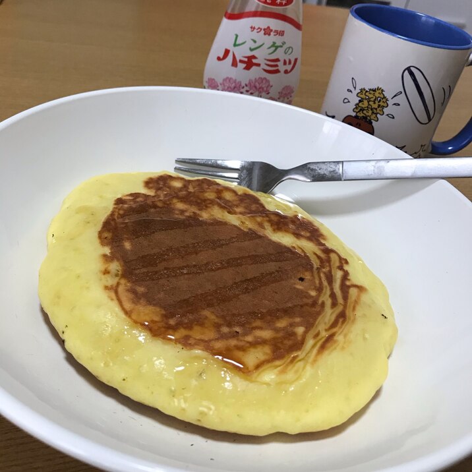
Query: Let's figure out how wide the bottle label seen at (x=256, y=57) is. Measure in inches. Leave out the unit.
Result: 2.3
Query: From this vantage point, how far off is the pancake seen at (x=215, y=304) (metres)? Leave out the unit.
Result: 0.313
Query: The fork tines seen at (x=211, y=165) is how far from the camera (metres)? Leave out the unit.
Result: 0.401
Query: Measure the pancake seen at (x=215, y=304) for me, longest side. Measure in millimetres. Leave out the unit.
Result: 165
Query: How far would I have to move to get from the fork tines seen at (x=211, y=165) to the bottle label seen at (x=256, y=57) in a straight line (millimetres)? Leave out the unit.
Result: 78
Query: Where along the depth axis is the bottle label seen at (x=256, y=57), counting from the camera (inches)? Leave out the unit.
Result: 16.7
